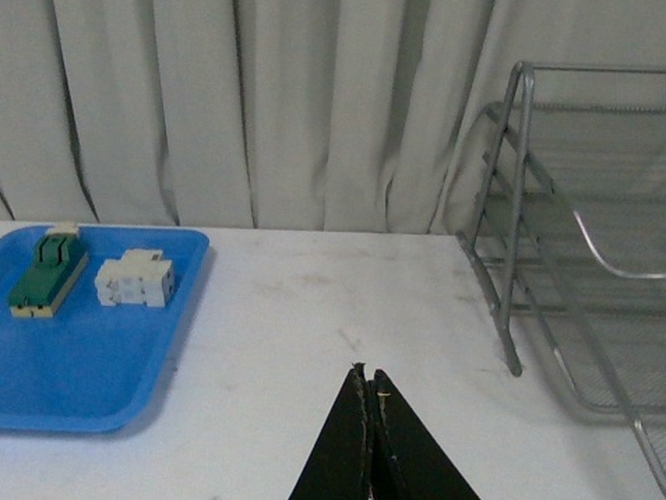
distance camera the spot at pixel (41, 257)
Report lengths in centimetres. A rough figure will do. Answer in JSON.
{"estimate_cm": 63}
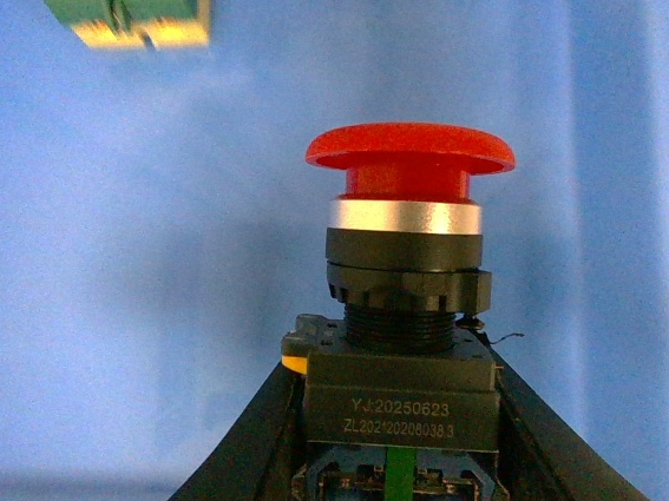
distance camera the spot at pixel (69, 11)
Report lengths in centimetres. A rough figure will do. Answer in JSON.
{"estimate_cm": 14}
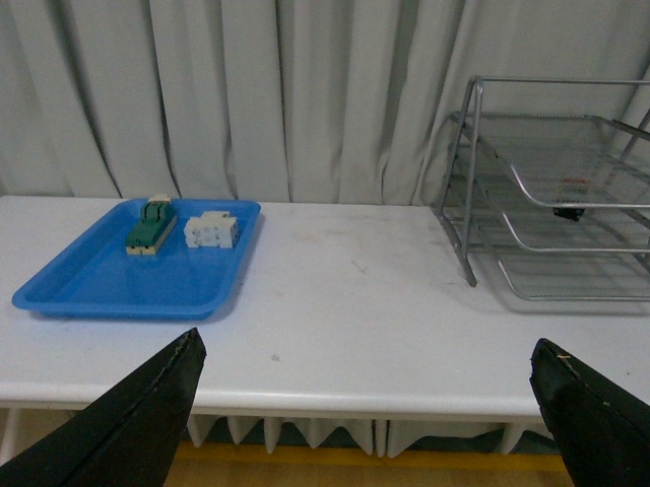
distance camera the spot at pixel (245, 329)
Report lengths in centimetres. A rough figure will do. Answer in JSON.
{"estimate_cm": 49}
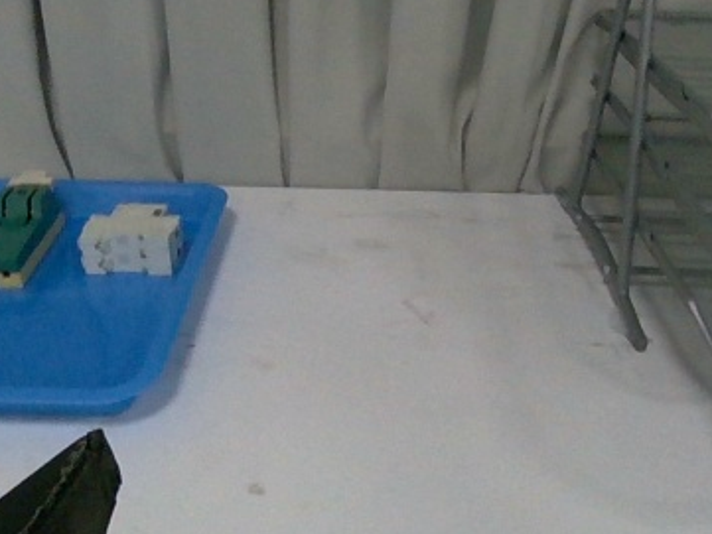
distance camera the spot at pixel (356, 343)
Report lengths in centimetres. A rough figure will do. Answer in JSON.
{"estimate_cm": 58}
